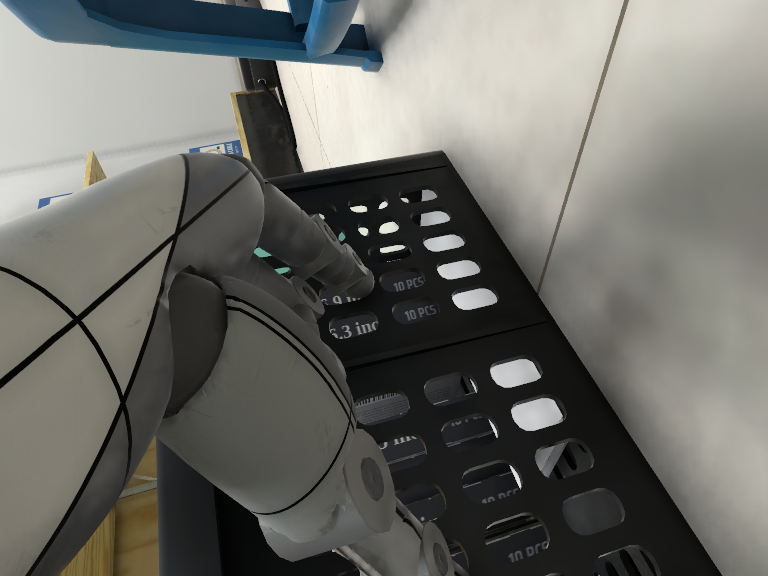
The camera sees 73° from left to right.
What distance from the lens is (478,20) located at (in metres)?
0.229

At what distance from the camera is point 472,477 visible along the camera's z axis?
29.3cm

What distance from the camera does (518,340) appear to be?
21.8 centimetres

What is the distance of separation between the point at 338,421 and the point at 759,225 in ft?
0.346

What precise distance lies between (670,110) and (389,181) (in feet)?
0.547

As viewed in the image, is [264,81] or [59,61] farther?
[59,61]

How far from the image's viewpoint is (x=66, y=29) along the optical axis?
30.6cm

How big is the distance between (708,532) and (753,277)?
8.8cm

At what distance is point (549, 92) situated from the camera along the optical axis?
18.9cm

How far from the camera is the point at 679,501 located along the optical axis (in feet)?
0.568

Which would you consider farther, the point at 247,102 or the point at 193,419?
the point at 247,102

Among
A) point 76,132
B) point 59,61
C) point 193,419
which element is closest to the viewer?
point 193,419

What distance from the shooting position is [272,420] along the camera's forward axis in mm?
87

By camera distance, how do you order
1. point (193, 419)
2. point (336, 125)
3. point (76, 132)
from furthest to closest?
1. point (76, 132)
2. point (336, 125)
3. point (193, 419)

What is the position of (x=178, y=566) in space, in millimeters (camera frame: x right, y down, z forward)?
(-58, 79, 148)

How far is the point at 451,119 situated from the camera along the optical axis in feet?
0.935

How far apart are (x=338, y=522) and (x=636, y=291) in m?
0.121

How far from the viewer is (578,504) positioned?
23.3 cm

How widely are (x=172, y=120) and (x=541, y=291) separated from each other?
203.0 centimetres

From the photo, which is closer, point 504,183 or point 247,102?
point 504,183

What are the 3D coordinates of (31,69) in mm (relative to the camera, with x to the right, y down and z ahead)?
(-1146, -710, 1702)

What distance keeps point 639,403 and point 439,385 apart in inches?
7.51

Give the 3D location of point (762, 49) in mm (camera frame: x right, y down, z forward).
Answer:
(80, -50, 110)
